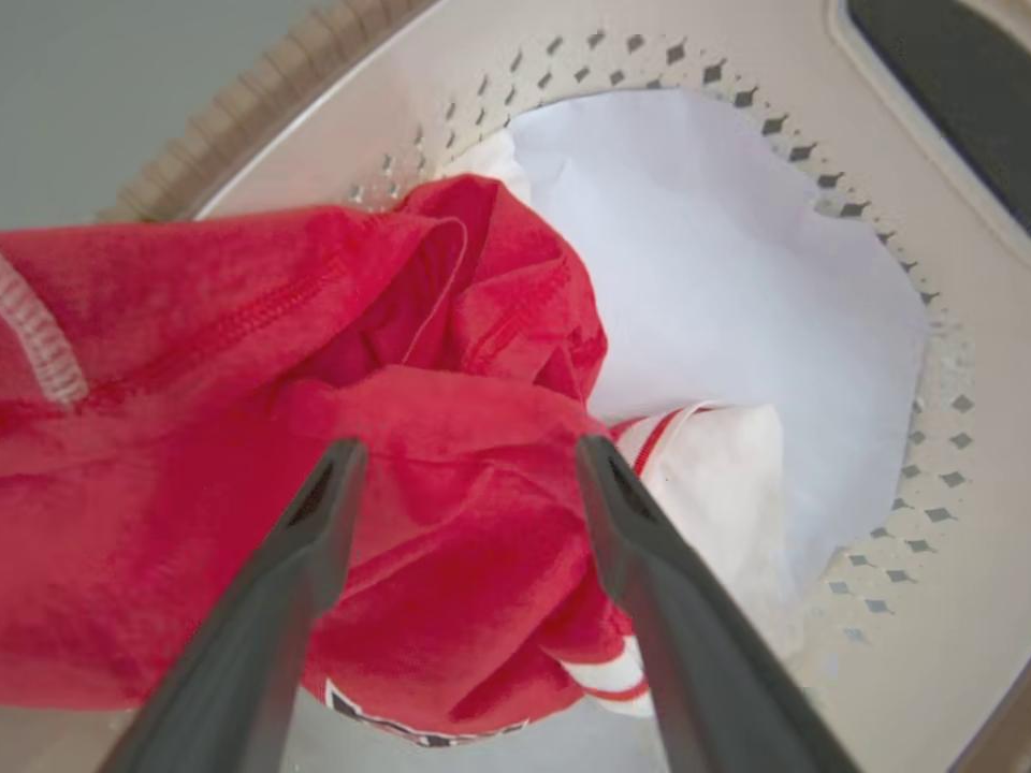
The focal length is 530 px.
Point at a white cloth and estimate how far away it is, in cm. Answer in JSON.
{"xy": [763, 312], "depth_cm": 19.9}
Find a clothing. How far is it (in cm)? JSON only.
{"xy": [395, 323], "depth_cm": 13.7}
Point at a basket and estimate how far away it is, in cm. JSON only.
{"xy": [972, 608], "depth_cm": 14.5}
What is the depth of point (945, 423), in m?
0.17
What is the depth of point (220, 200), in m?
0.12
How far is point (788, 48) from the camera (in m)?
0.14
